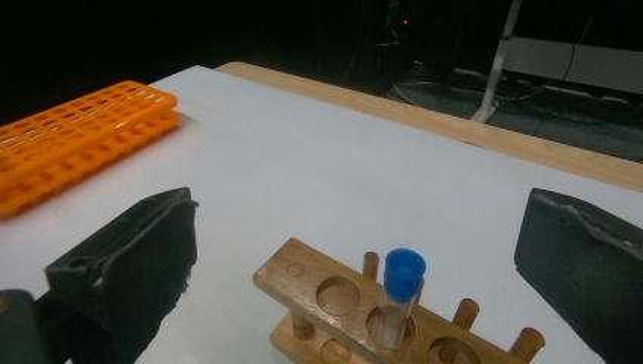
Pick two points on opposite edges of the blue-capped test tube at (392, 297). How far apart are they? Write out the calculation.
Actual span ~ 1.3 cm
Edges: (381, 296), (413, 301)
Apparent span = sqrt((413 - 381)**2 + (301 - 296)**2) = 32 px
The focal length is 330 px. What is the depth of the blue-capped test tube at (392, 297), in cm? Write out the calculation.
Depth = focal length * actual span / apparent span = 330 * 1.3 / 32 = 13.4 cm
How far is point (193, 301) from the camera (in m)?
0.26
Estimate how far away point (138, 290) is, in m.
0.07
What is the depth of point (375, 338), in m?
0.15
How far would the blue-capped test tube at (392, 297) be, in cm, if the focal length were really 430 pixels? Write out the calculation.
Depth = focal length * actual span / apparent span = 430 * 1.3 / 32 = 17.5 cm
